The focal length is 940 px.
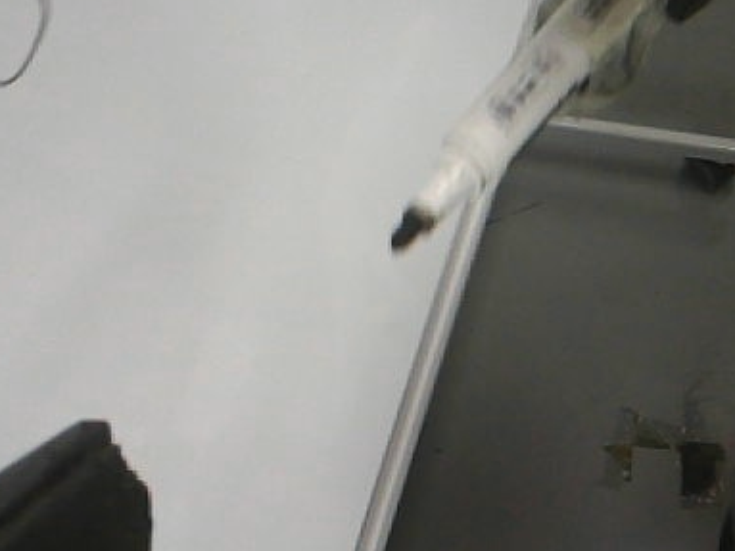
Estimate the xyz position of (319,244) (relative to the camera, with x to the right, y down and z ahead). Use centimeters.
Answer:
(-2.3, -1.5, 45.3)

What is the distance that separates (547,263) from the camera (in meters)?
1.24

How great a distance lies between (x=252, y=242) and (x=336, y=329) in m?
0.06

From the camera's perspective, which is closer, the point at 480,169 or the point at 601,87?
the point at 480,169

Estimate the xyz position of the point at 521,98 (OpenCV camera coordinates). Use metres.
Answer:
(0.037, -0.042, 0.223)

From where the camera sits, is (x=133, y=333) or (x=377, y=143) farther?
(x=377, y=143)

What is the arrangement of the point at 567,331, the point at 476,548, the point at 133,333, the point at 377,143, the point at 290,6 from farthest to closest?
the point at 567,331 → the point at 476,548 → the point at 377,143 → the point at 290,6 → the point at 133,333

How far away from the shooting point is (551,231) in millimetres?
1261

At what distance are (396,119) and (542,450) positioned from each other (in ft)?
2.46

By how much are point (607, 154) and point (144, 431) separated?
3.322ft

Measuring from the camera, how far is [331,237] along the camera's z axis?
45.7cm

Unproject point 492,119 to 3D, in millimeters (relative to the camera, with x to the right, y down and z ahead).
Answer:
(29, -37, 221)

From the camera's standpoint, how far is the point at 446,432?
46.46 inches

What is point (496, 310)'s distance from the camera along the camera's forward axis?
4.045 ft

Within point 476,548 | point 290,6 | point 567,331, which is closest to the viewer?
point 290,6

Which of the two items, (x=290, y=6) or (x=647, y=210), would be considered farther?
(x=647, y=210)

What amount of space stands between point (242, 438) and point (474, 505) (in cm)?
76.9

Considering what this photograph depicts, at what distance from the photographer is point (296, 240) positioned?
44.4 centimetres

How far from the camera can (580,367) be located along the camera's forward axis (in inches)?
46.34

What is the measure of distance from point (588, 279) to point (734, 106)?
0.33m

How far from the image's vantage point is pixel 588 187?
127.6cm

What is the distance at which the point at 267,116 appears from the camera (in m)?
0.44

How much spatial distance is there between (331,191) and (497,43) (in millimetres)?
158
